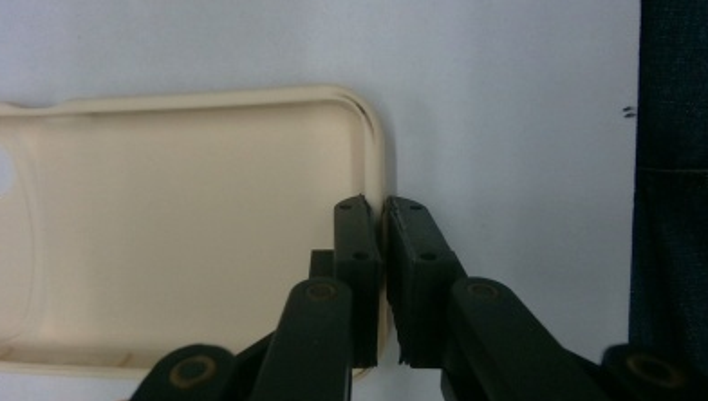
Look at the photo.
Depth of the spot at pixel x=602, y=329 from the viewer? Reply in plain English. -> From the lens, the spot at pixel x=602, y=329 is about 10.5 cm away.
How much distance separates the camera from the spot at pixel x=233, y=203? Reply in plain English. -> Seen from the camera, the spot at pixel x=233, y=203 lies at a depth of 9.9 cm.
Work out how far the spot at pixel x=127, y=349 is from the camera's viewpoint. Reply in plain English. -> The spot at pixel x=127, y=349 has a depth from the camera of 10.9 cm.
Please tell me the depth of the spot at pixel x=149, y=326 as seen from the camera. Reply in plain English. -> From the viewpoint of this photo, the spot at pixel x=149, y=326 is 10.6 cm away.
